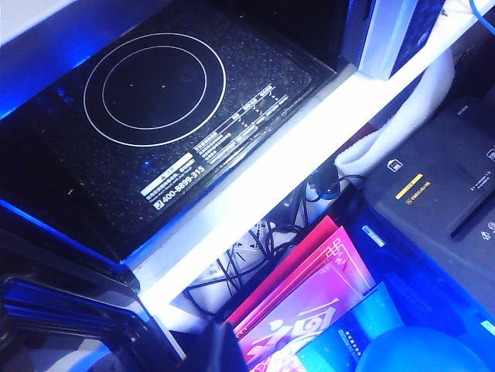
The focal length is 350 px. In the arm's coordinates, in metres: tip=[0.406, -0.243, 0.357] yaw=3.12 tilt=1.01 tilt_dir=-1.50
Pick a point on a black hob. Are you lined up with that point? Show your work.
Black hob: pixel (155, 93)
Going straight down, the gripper lands at: (274, 360)
Gap right in the image ≈ -0.130 m
Gap up in the image ≈ 0.262 m
Image right, in the arm's axes = (cos(yaw), sin(yaw)) = (cos(3.12), sin(3.12)) = (-1.000, 0.022)
Image up, in the arm's axes = (-sin(yaw), cos(yaw)) = (-0.022, -1.000)
Move = gap right * image right + gap up * image up = -0.130 * (-1.000, 0.022) + 0.262 * (-0.022, -1.000) = (0.124, -0.265) m
Target = tip + move = (0.406, -0.243) + (0.124, -0.265) = (0.530, -0.508) m
Distance to move = sqrt(0.124^2 + (-0.265)^2) = 0.293 m
Lined up (within 0.02 m)? 0.293 >= 0.02, so no
